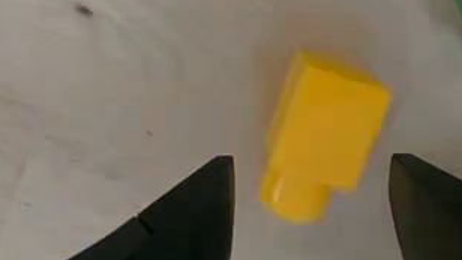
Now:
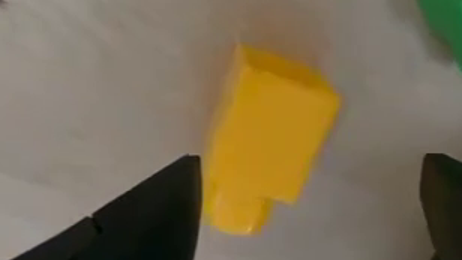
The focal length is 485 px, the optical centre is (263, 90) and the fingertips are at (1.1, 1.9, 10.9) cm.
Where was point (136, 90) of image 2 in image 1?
[206, 93]
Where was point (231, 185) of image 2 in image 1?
[292, 173]
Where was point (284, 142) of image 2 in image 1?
[342, 133]
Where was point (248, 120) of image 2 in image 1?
[309, 114]
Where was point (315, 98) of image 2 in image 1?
[368, 96]
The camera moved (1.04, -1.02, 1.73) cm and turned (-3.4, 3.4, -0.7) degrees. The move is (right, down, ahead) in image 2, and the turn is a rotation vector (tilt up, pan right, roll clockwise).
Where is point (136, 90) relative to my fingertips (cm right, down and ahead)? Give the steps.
In image 1: (206, 93)
Lens distortion: small
Without the rotation = (206, 93) rotated by (3.4, -3.4, 0.7) degrees = (177, 63)
Shift in x = 177 − 136 = 41 px
Pixels from centre = 177 − 263 = -86 px
Depth = (focal length × move right − pixels from centre × move ahead) / shift = (485 × 1.04 − (-86) × 1.73) / 41 = (504.4 − (-148.78)) / 41 = 653.18 / 41 = 15.9 cm
Right of the camera = (x − centre x) × depth / focal length = (136 − 263) × 15.9 / 485 = -4.2 cm
Down from the camera = (y − centre y) × depth / focal length = (90 − 90) × 15.9 / 485 = 0.0 cm
From the fingertips = (right, down, depth) − fingertips = (-4.2, 0.0, 15.9) − (1.1, 1.9, 10.9) = (-5.3, -1.9, 5.0) cm
Between the fingers? no
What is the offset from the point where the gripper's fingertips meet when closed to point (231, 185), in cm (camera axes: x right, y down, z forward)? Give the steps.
In image 1: (292, 173)
Lens distortion: small
Without the rotation = (292, 173) rotated by (3.4, -3.4, 0.7) degrees = (262, 144)
Shift in y = 144 − 185 = -41 px
Pixels from centre = 144 − 90 = 54 px
Depth = (focal length × move down − pixels from centre × move ahead) / shift = (485 × (-1.02) − 54 × 1.73) / (-41) = (-494.7 − 93.42) / (-41) = -588.12 / (-41) = 14.3 cm
Right of the camera = (x − centre x) × depth / focal length = (231 − 263) × 14.3 / 485 = -0.9 cm
Down from the camera = (y − centre y) × depth / focal length = (185 − 90) × 14.3 / 485 = 2.8 cm
From the fingertips = (right, down, depth) − fingertips = (-0.9, 2.8, 14.3) − (1.1, 1.9, 10.9) = (-2.0, 0.9, 3.4) cm
Between the fingers? no
